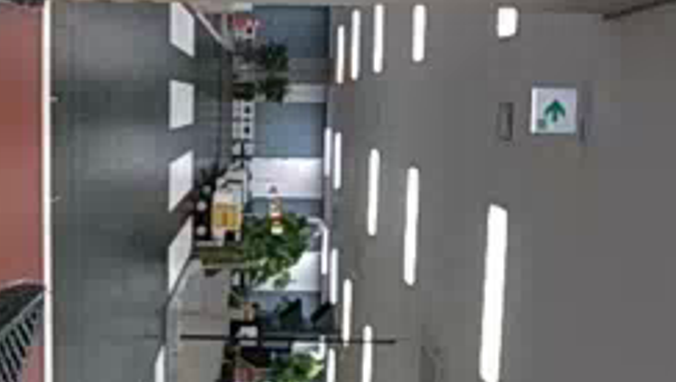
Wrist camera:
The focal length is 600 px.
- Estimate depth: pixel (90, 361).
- Depth: 3.75 m.
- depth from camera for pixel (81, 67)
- 3.37 m, roughly.
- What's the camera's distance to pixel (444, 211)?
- The camera is 5.56 m from pixel (444, 211).
